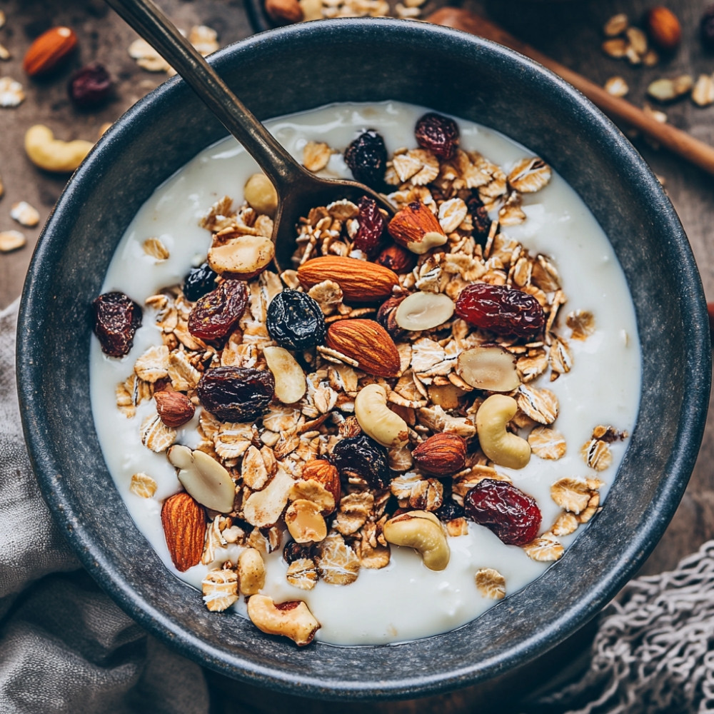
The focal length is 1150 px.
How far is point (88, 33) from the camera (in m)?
0.317
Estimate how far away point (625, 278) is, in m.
0.273
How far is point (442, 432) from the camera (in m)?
0.263
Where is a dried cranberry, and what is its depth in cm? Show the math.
Pixel: (500, 310)
Opposite edges: (457, 298), (545, 321)
Apparent span = √((545 − 457)² + (321 − 298)²) = 91 px
Actual span ≈ 2.1 cm
Distance = focal length × actual span / apparent span = 1150 × 2.1 / 91 = 26.5 cm
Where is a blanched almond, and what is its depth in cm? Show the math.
Pixel: (488, 368)
Opposite edges: (457, 360), (520, 380)
Apparent span = √((520 − 457)² + (380 − 360)²) = 66 px
Actual span ≈ 1.5 cm
Distance = focal length × actual span / apparent span = 1150 × 1.5 / 66 = 26.1 cm
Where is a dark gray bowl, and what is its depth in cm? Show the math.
Pixel: (318, 84)
Opposite edges: (23, 389), (702, 299)
Apparent span = √((702 − 23)² + (389 − 299)²) = 685 px
Actual span ≈ 15.7 cm
Distance = focal length × actual span / apparent span = 1150 × 15.7 / 685 = 26.4 cm
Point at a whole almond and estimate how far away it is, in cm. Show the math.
Pixel: (350, 277)
Opposite edges: (298, 268), (397, 284)
Apparent span = √((397 − 298)² + (284 − 268)²) = 100 px
Actual span ≈ 2.3 cm
Distance = focal length × actual span / apparent span = 1150 × 2.3 / 100 = 26.4 cm
